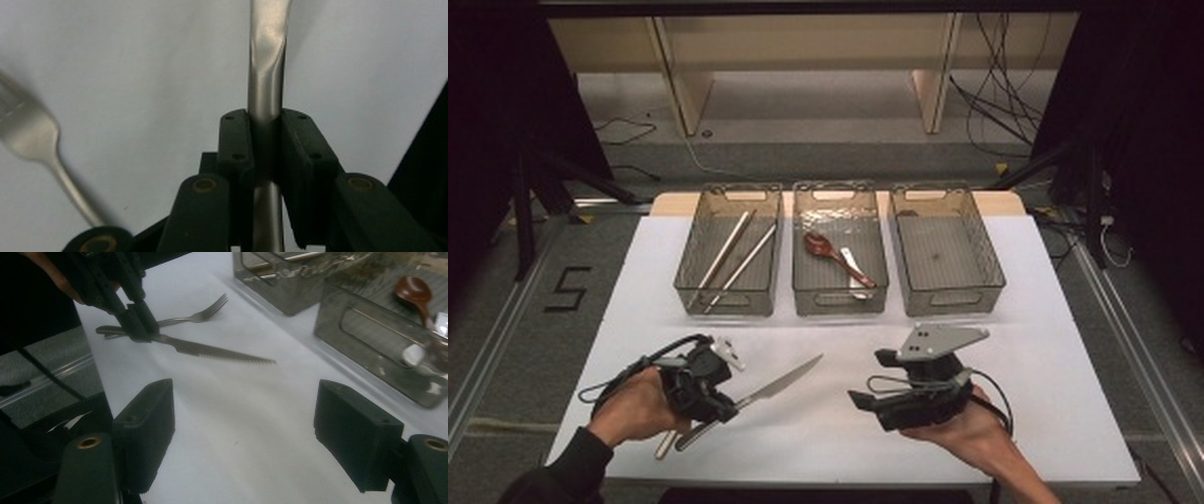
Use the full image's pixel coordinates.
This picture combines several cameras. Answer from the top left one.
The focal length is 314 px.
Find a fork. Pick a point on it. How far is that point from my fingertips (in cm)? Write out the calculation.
Where the fingertips would meet: pixel (263, 134), depth ~ 11.4 cm
Fork: pixel (18, 129), depth ~ 14.0 cm
Forward = object depth - fingertip depth = 14.0 - 11.4 = 2.6 cm
Right of the fingertips ~ -10.9 cm
Down from the fingertips ~ -0.1 cm
Straight-line distance = sqrt(forward**2 + right**2 + down**2) = sqrt(2.6**2 + (-10.9)**2 + (-0.1)**2) = 11.2 cm
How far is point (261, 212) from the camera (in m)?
0.09
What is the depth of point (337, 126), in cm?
15.5
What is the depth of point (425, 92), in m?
0.16
